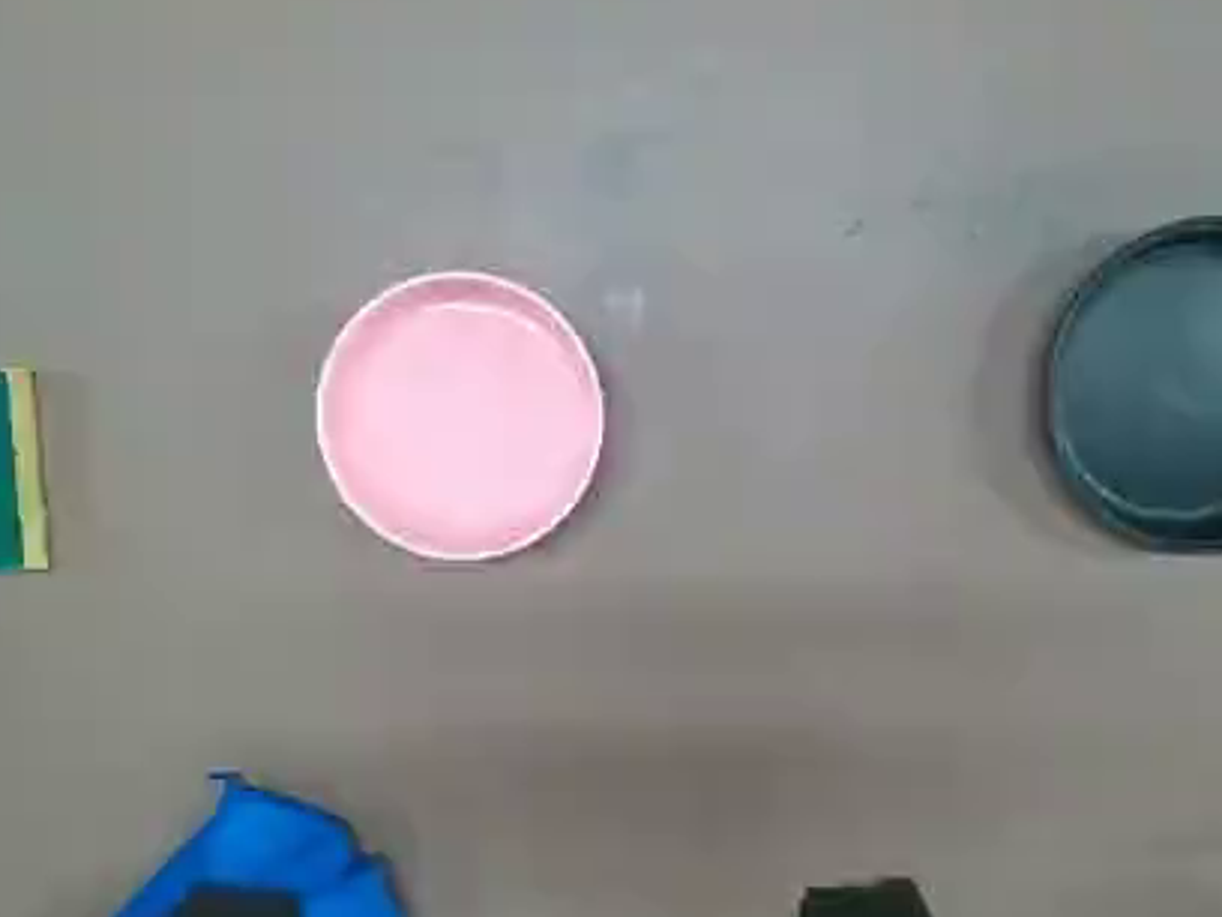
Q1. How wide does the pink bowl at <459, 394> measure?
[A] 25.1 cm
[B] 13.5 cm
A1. [B]

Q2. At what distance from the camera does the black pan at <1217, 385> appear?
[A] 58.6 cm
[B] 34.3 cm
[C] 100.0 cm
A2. [A]

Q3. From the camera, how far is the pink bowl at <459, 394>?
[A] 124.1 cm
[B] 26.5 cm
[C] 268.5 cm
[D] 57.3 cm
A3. [D]

